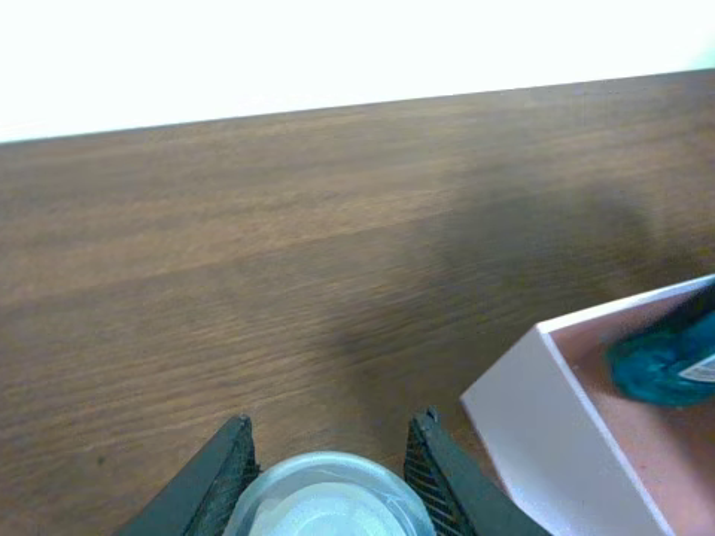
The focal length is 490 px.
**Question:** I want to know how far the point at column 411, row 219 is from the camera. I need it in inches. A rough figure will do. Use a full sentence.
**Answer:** The depth of the point at column 411, row 219 is 15 inches.

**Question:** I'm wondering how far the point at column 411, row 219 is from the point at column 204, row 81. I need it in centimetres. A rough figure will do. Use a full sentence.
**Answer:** The estimated distance from the point at column 411, row 219 to the point at column 204, row 81 is 20 centimetres.

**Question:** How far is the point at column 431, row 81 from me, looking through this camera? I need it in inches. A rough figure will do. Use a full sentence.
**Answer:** The point at column 431, row 81 is at a depth of 19 inches.

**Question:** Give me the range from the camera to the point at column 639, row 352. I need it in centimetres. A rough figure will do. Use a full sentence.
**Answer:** Seen from the camera, the point at column 639, row 352 lies at a depth of 32 centimetres.

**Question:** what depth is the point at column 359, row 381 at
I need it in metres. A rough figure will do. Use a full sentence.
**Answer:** In camera coordinates, the point at column 359, row 381 has a depth of 0.30 metres.

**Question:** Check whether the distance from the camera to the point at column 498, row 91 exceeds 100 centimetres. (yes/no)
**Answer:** no

